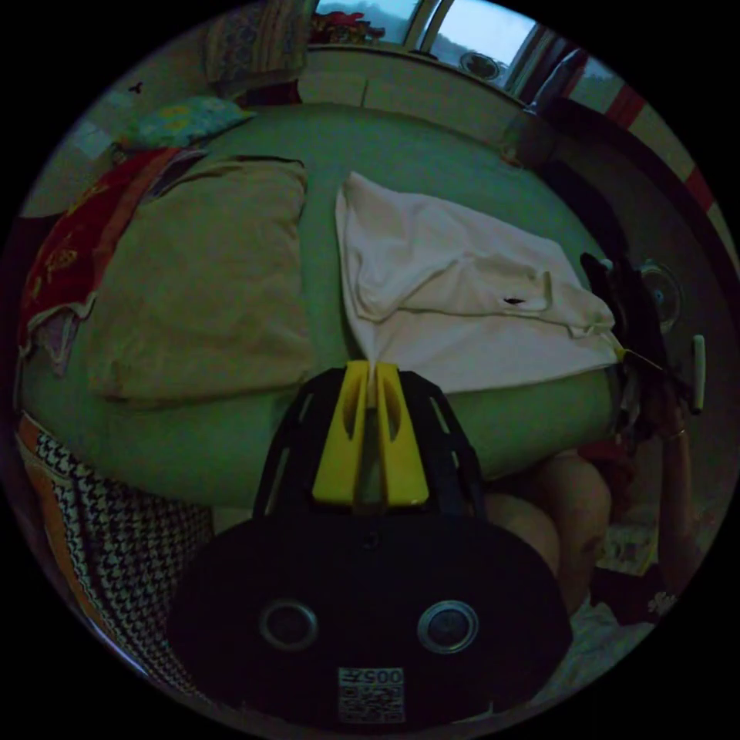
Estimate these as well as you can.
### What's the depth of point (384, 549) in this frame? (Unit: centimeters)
4.5 cm

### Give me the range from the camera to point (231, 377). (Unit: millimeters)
215 mm

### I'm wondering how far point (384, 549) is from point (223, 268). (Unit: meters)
0.310 m

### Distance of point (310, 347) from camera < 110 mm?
no

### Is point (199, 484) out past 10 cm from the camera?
yes

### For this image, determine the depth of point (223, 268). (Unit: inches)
8.3 in

